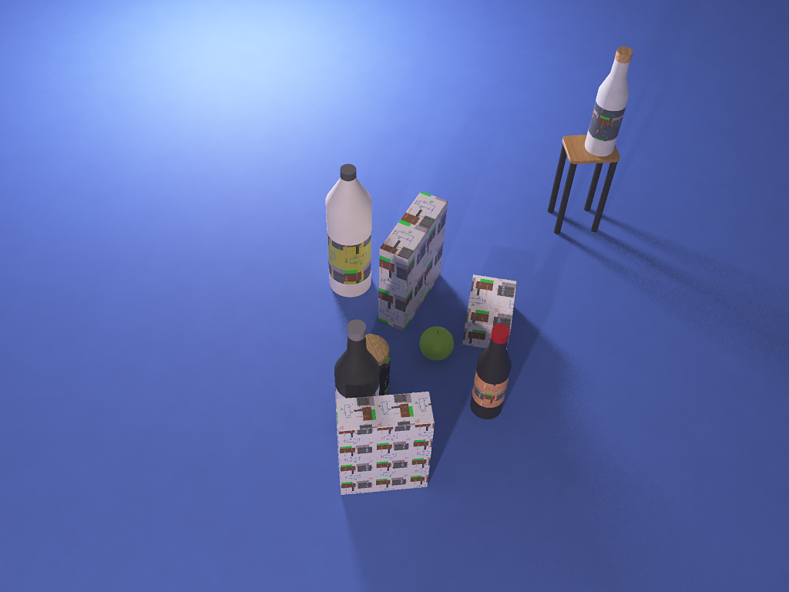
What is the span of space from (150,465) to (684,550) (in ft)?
3.05

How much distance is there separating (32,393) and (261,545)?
54.2 centimetres

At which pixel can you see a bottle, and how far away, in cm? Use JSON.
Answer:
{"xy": [491, 375], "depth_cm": 149.7}

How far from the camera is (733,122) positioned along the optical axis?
2.19 m

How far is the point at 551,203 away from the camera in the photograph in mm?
1938

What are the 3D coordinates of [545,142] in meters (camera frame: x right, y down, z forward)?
(0.371, -0.376, 2.120)

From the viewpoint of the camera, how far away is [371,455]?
1.40m

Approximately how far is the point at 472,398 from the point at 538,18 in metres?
1.35

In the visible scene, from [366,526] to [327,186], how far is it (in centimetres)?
84.6

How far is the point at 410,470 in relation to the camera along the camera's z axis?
4.782ft

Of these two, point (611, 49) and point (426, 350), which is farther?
point (611, 49)

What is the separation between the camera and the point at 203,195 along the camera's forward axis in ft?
6.46

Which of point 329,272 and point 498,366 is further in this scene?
point 329,272

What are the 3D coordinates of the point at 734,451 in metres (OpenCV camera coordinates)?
(0.621, 0.283, 1.574)

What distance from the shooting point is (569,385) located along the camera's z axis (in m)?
1.66

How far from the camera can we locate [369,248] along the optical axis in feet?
5.61

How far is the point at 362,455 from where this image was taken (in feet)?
4.59

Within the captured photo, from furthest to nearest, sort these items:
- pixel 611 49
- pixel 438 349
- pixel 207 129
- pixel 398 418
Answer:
pixel 611 49
pixel 207 129
pixel 438 349
pixel 398 418
